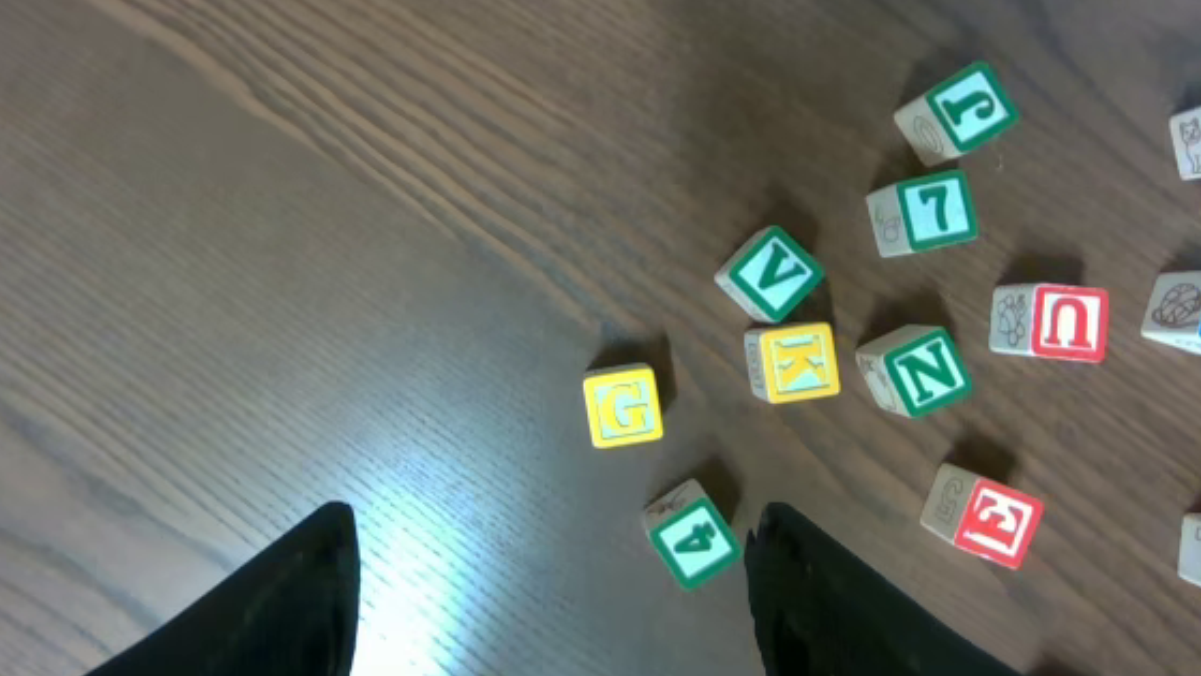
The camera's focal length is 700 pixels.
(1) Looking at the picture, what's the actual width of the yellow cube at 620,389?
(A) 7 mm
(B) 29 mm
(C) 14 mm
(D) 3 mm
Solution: (B)
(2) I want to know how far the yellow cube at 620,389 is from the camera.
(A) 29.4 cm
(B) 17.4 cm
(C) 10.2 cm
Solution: (A)
